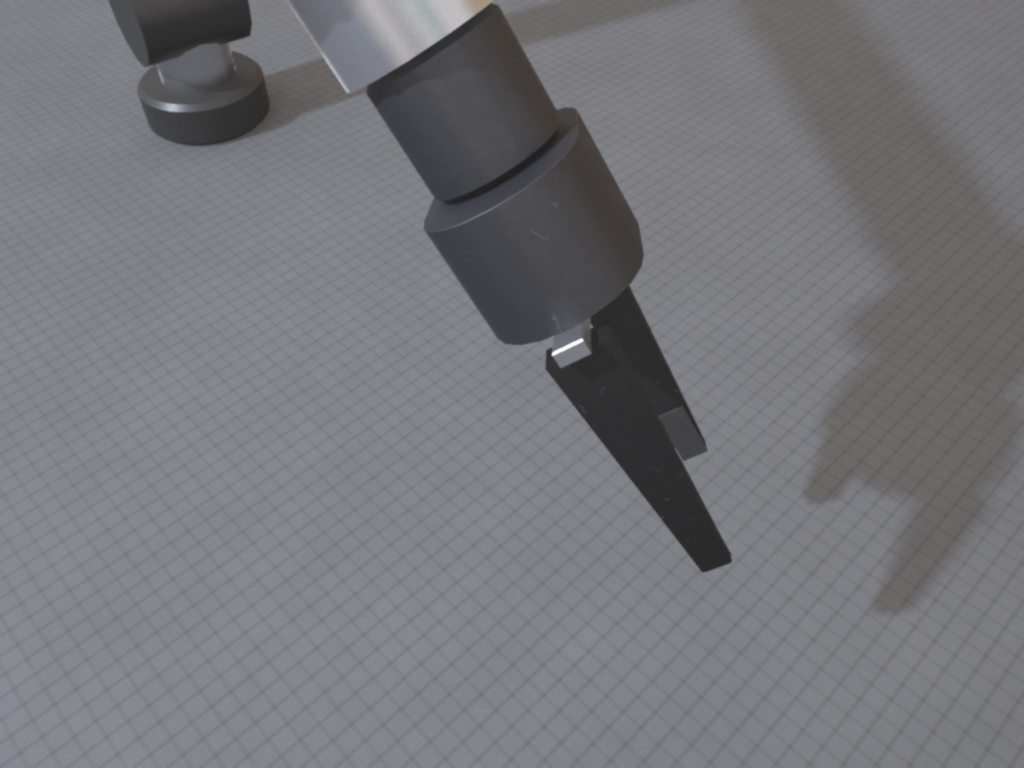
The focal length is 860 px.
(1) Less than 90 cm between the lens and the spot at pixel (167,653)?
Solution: yes
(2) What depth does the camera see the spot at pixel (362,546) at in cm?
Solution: 42.7
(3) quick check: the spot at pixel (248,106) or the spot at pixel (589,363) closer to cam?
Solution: spot at pixel (589,363)
